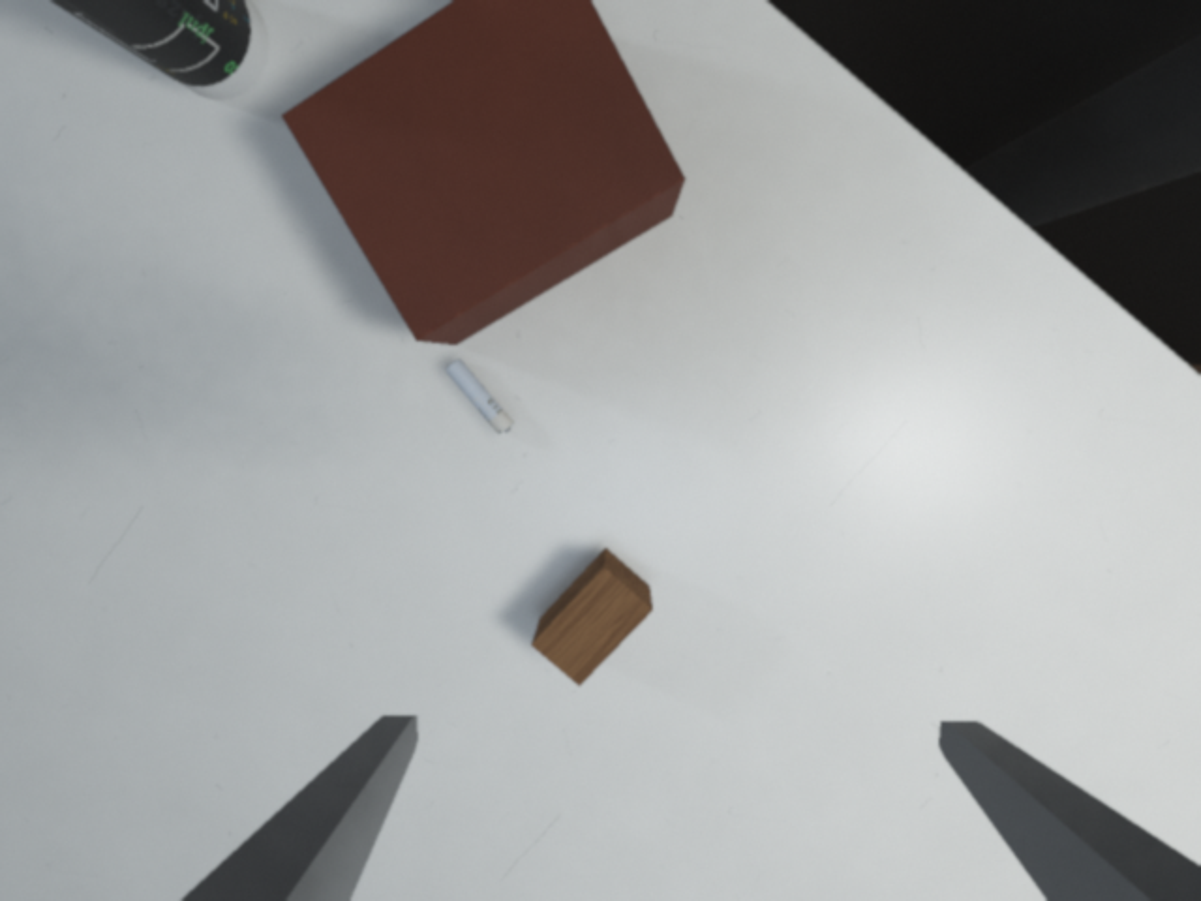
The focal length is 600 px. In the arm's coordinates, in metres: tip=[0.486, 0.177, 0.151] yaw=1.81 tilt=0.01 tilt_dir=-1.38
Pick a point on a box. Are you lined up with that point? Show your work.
Box: pixel (488, 158)
Where the gripper would land: (636, 470)
Gap right in the image ≈ -0.063 m
Gap up in the image ≈ 0.140 m
Image right, in the arm's axes = (cos(yaw), sin(yaw)) = (cos(1.81), sin(1.81)) = (-0.237, 0.972)
Image up, in the arm's axes = (-sin(yaw), cos(yaw)) = (-0.972, -0.237)
Move = gap right × image right + gap up × image up = -0.063 × (-0.237, 0.972) + 0.140 × (-0.972, -0.237) = (-0.121, -0.094) m
Goal = tip + move = (0.486, 0.177) + (-0.121, -0.094) = (0.365, 0.083) m
Distance to move = √((-0.121)² + (-0.094)²) = 0.153 m
Lined up (within 0.02 m)? 0.153 ≥ 0.02, so no
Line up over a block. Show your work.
Block: pixel (593, 616)
Where the gripper would land: (636, 470)
Gap right in the image ≈ -0.023 m
Gap up in the image ≈ -0.069 m
Image right, in the arm's axes = (cos(yaw), sin(yaw)) = (cos(1.81), sin(1.81)) = (-0.237, 0.972)
Image up, in the arm's axes = (-sin(yaw), cos(yaw)) = (-0.972, -0.237)
Move = gap right × image right + gap up × image up = -0.023 × (-0.237, 0.972) + (-0.069) × (-0.972, -0.237) = (0.073, -0.006) m
Goal = tip + move = (0.486, 0.177) + (0.073, -0.006) = (0.559, 0.171) m
Distance to move = √(0.073² + (-0.006)²) = 0.073 m
Lined up to begin with (within 0.02 m)? 0.073 ≥ 0.02, so no
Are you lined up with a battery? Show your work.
Battery: pixel (479, 397)
Where the gripper would land: (636, 470)
Gap right in the image ≈ -0.083 m
Gap up in the image ≈ 0.041 m
Image right, in the arm's axes = (cos(yaw), sin(yaw)) = (cos(1.81), sin(1.81)) = (-0.237, 0.972)
Image up, in the arm's axes = (-sin(yaw), cos(yaw)) = (-0.972, -0.237)
Move = gap right × image right + gap up × image up = -0.083 × (-0.237, 0.972) + 0.041 × (-0.972, -0.237) = (-0.020, -0.090) m
Goal = tip + move = (0.486, 0.177) + (-0.020, -0.090) = (0.466, 0.087) m
Distance to move = √((-0.020)² + (-0.090)²) = 0.092 m
Lined up (within 0.02 m)? 0.092 ≥ 0.02, so no
